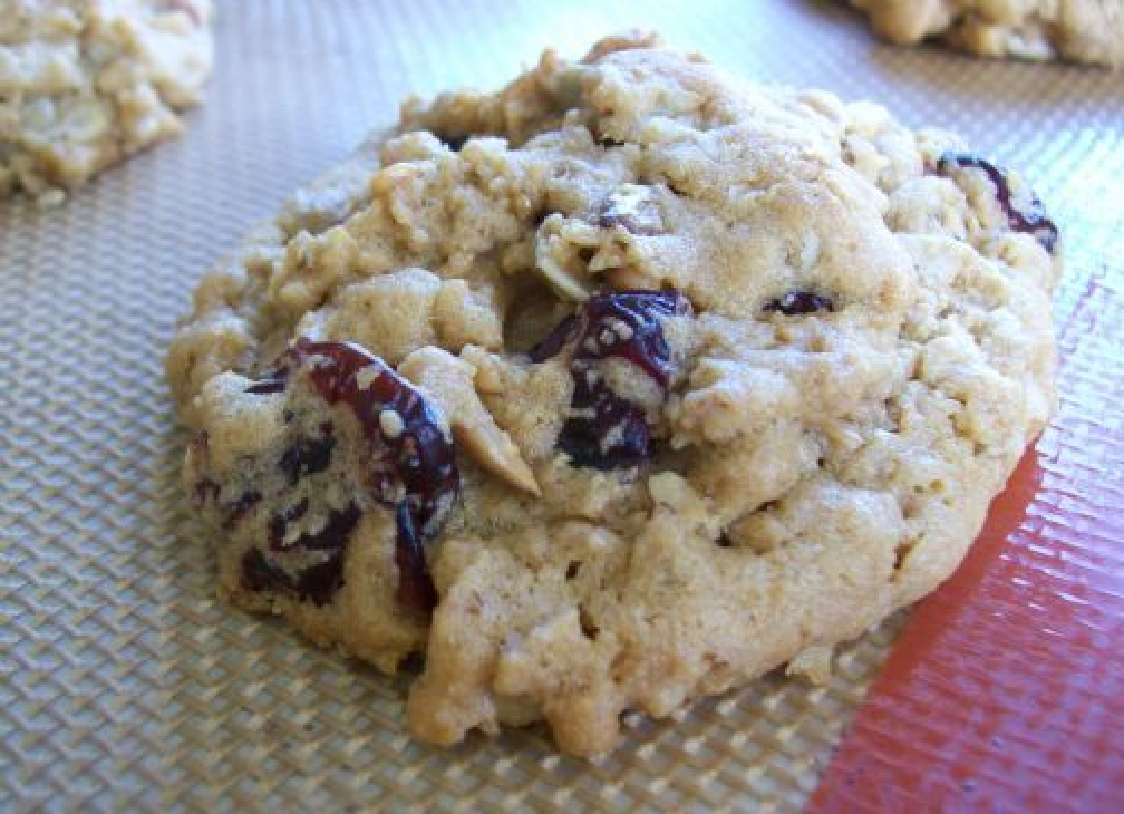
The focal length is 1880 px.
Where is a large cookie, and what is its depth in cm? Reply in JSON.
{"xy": [616, 384], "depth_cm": 15.0}
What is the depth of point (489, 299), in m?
0.162
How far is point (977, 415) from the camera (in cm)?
15.7
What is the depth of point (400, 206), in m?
0.166
